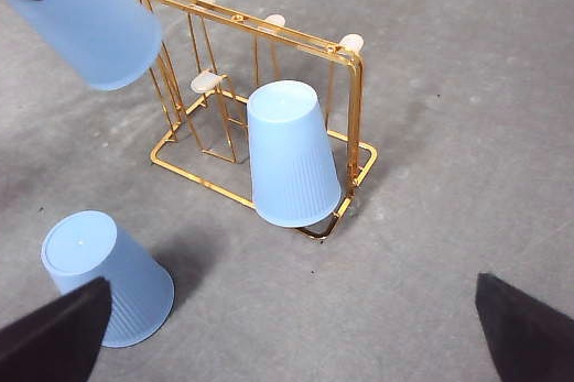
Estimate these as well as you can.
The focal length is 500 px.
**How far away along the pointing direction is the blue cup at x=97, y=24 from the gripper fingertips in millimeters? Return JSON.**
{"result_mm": 190}

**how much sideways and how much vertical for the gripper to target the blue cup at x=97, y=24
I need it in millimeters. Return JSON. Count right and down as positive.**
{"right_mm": -112, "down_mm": -48}

